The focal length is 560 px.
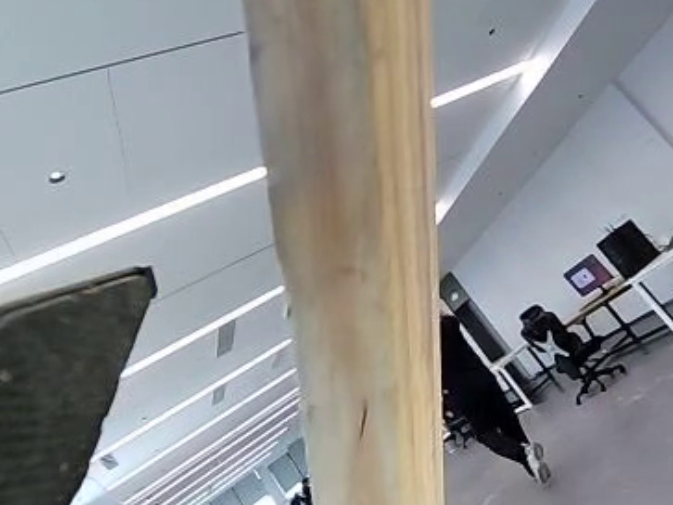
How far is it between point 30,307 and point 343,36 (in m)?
0.049

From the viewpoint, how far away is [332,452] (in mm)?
97

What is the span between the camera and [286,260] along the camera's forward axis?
0.087 metres

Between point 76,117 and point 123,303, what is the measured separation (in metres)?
2.359

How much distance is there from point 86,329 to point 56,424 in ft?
0.040

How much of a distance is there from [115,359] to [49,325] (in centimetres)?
1.5

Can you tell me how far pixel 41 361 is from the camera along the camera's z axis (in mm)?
73

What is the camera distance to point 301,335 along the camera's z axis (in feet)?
0.294

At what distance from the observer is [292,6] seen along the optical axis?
72mm

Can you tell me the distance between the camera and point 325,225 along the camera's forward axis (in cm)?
8.1

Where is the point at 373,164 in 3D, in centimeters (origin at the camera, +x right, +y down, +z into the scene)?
(0.5, -1.2, 7.5)

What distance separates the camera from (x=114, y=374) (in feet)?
0.287

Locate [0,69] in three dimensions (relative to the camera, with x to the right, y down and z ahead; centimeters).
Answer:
(-101.6, -56.5, 191.8)

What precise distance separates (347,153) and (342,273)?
1.8cm

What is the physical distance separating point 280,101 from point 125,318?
40 millimetres

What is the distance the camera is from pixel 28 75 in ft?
6.486

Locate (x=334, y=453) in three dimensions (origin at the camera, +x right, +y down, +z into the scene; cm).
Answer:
(0.0, 3.4, 9.7)

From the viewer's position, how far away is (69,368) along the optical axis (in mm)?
79
